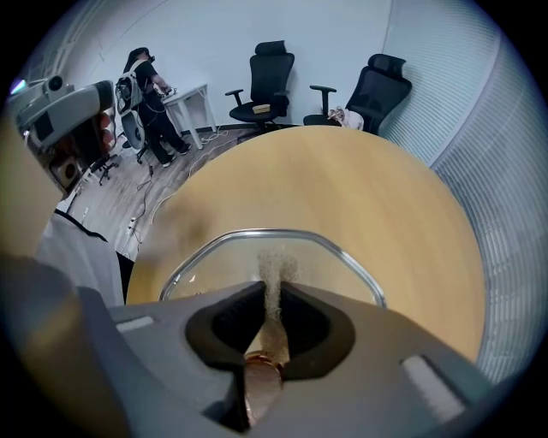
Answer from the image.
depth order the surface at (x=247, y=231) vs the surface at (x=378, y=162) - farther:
The surface at (x=378, y=162).
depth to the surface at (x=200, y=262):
15.9 cm.
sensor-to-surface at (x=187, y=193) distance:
21.6 cm.
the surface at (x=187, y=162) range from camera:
140.2 cm.
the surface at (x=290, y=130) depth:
31.8 cm.
